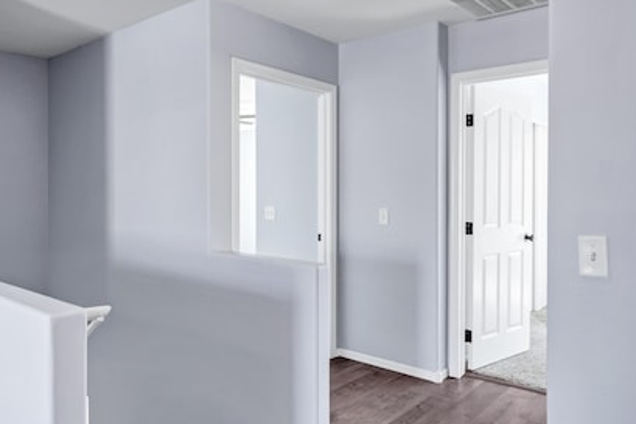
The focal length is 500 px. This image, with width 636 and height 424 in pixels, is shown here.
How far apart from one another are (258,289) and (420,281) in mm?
1207

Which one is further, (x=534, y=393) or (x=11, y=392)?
(x=534, y=393)

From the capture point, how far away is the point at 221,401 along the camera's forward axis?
9.34ft

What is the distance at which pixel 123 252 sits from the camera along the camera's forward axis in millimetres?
3433

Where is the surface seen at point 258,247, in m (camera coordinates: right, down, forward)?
(-0.52, 0.31, 4.43)

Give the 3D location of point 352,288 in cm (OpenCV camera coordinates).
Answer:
(26, 56, 373)

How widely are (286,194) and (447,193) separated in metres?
1.38

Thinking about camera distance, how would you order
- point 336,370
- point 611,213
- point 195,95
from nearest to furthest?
point 611,213 → point 195,95 → point 336,370

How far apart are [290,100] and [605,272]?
3066mm

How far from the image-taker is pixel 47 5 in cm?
294

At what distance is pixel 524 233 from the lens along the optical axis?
3.96 meters

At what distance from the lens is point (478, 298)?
11.3 ft

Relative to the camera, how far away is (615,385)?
139cm

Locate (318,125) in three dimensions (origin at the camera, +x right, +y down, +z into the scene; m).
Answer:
(0.00, -0.66, 3.75)

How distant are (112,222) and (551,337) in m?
2.96

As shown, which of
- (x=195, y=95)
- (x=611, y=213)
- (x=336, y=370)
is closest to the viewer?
(x=611, y=213)

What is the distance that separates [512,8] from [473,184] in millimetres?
1126

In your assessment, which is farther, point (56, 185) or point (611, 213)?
point (56, 185)

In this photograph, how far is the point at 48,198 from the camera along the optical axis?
4.20 metres

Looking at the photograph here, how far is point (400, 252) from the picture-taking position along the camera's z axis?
3.46 m

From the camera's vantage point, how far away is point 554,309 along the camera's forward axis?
1.48 metres

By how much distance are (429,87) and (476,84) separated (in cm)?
34
